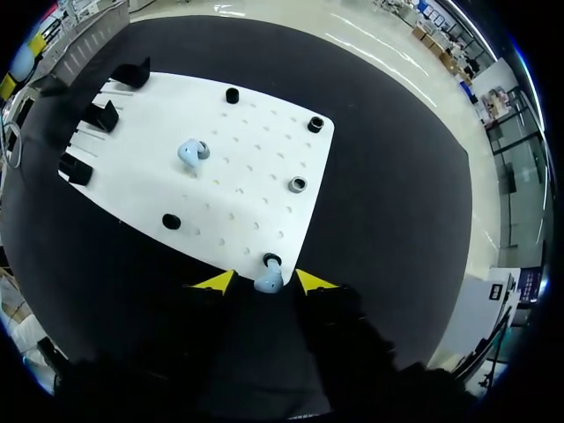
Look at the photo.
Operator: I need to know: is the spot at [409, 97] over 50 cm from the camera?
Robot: No
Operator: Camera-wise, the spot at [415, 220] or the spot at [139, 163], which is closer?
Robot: spot at [139, 163]
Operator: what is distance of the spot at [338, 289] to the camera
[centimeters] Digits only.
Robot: 8.6
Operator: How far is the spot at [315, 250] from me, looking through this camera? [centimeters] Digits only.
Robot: 14.9
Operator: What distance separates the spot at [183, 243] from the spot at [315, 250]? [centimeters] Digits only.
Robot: 10.7
